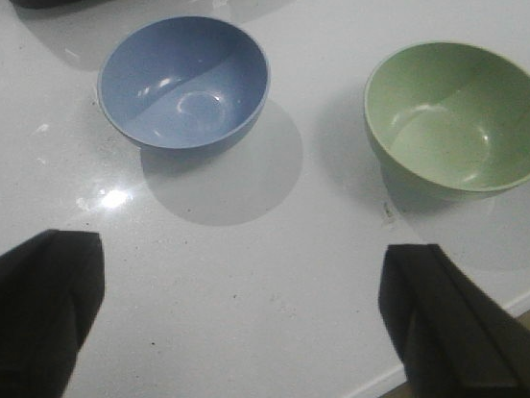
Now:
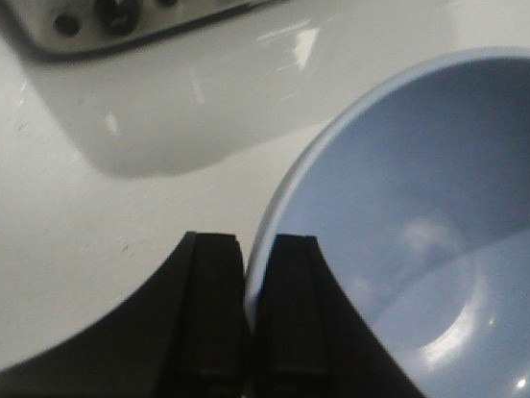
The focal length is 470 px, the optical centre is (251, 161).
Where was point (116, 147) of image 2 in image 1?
[82, 54]
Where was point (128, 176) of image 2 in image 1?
[90, 69]
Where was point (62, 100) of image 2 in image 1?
[47, 33]
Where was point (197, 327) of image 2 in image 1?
on the gripper
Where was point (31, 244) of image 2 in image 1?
[24, 109]
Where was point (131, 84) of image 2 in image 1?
[92, 21]
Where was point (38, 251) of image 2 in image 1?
[29, 112]
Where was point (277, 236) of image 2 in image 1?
on the gripper
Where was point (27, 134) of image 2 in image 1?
[23, 52]
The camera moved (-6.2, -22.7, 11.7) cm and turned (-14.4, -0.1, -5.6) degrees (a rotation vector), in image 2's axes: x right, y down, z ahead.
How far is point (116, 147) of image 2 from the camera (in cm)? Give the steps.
Same point in image 1: (82, 54)
Lens distortion: small
Without the rotation = (82, 54) rotated by (14.4, 0.1, 5.6) degrees = (84, -99)
Disparity in y = -99 - 147 = -246 px
Pixels from centre = -99 - 161 = -260 px
Depth = (focal length × move down - pixels from centre × move ahead) / disparity = (470 × (-22.7) - (-260) × 11.7) / (-246) = (-10669 - (-3042)) / (-246) = -7627 / (-246) = 31.0 cm
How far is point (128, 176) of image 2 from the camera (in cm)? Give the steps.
Same point in image 1: (90, 69)
Lens distortion: small
Without the rotation = (90, 69) rotated by (14.4, 0.1, 5.6) degrees = (93, -80)
Disparity in y = -80 - 176 = -256 px
Pixels from centre = -80 - 161 = -241 px
Depth = (focal length × move down - pixels from centre × move ahead) / disparity = (470 × (-22.7) - (-241) × 11.7) / (-256) = (-10669 - (-2819.7)) / (-256) = -7849.3 / (-256) = 30.7 cm
